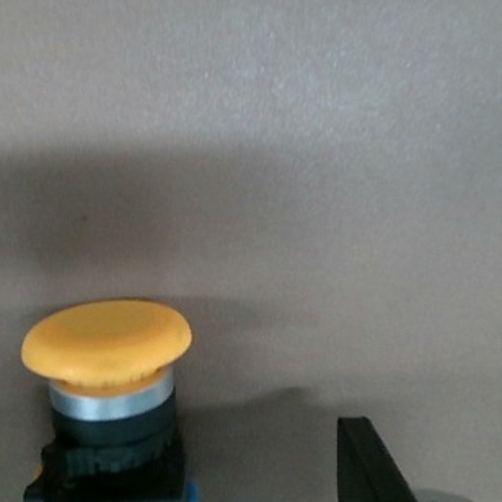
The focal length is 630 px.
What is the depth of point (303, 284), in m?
0.16
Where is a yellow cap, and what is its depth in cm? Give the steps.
Position in the image: (96, 346)
Endpoints: (24, 363), (189, 330)
Span in pixels = sqrt((189 - 24)^2 + (363 - 330)^2) = 168 px
Actual span ≈ 3.8 cm
Distance = focal length * actual span / span in pixels = 630 * 3.8 / 168 = 14.2 cm
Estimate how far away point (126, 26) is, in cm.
15.4
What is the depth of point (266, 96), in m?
0.16
